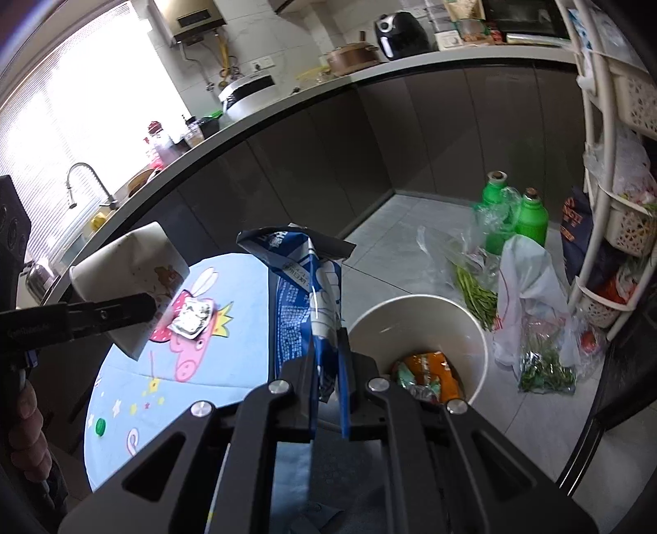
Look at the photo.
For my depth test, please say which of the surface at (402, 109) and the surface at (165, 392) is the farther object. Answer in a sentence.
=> My answer is the surface at (402, 109).
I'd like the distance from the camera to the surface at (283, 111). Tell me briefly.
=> Approximately 36.4 inches.
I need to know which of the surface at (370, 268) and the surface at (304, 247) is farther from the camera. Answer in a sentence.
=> The surface at (370, 268) is further.
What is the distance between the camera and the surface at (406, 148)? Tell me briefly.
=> Approximately 46.5 inches.
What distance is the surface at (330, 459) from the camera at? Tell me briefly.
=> 26.9 inches or so.
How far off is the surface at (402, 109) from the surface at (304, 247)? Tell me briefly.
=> roughly 48.2 inches
